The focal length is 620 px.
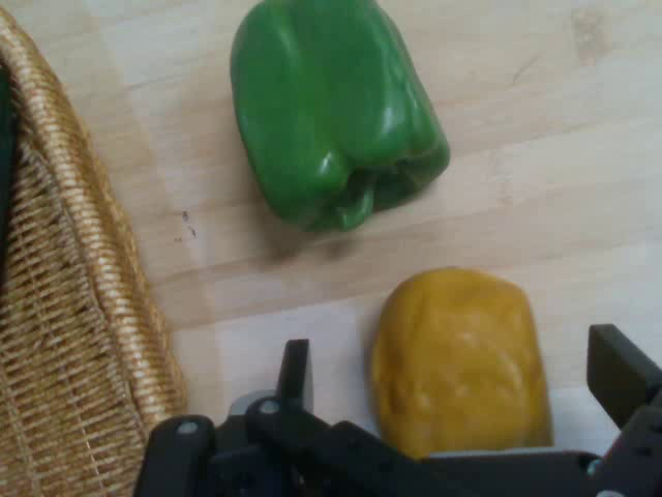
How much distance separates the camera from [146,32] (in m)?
0.281

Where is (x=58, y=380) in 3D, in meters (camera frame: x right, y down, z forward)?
(-0.115, 0.056, 0.265)

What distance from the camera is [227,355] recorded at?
261 millimetres

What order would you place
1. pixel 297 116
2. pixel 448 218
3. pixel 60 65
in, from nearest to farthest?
1. pixel 297 116
2. pixel 448 218
3. pixel 60 65

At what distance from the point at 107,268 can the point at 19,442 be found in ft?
0.289

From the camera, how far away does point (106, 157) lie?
0.279 meters

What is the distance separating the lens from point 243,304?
262 millimetres

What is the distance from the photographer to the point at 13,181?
0.280 m

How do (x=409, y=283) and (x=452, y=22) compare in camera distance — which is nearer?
(x=409, y=283)

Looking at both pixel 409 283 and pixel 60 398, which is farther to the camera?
pixel 60 398

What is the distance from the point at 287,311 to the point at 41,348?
0.107 m

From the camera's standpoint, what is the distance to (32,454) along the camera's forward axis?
0.265 metres

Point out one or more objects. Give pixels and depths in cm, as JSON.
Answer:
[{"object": "yellow fruit", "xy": [460, 357], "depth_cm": 20.8}, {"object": "cutting board", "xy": [578, 156], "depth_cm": 24.5}]

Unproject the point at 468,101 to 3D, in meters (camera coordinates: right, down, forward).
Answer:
(0.055, -0.059, 0.254)

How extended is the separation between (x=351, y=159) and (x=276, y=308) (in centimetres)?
8.4

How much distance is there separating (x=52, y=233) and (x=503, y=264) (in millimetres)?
191

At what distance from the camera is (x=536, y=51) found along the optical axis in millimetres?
251

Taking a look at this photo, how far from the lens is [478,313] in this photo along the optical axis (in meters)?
0.213
